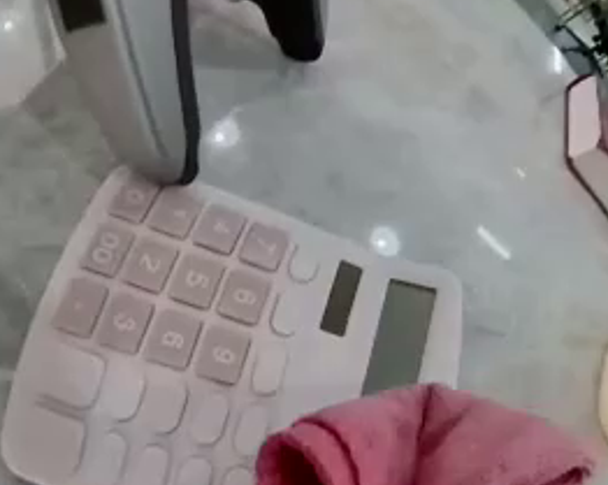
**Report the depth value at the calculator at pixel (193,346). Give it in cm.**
11.8

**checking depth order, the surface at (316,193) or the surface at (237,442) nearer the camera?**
surface at (237,442)

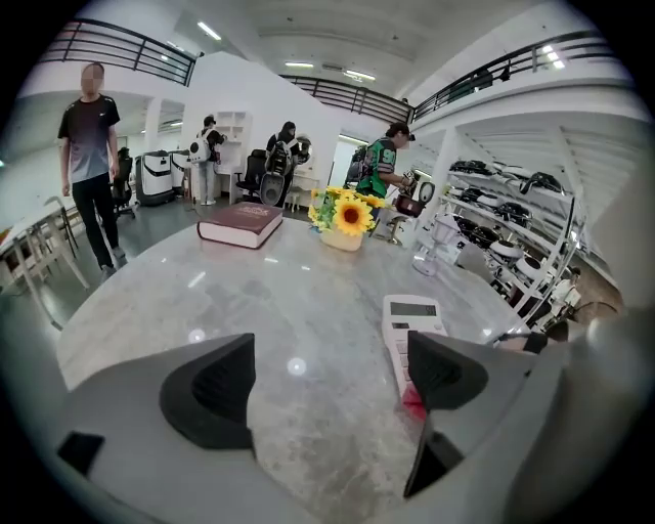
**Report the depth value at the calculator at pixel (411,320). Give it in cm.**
21.5

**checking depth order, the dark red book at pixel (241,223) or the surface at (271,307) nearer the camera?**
surface at (271,307)

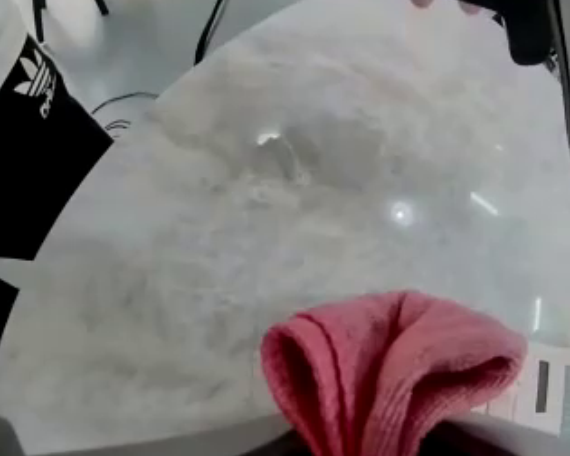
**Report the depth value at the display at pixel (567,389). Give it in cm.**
8.0

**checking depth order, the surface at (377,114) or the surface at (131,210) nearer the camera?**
surface at (131,210)

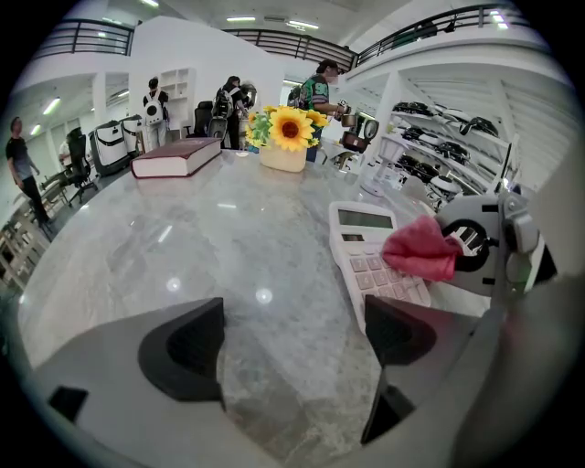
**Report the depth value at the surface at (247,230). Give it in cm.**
16.2

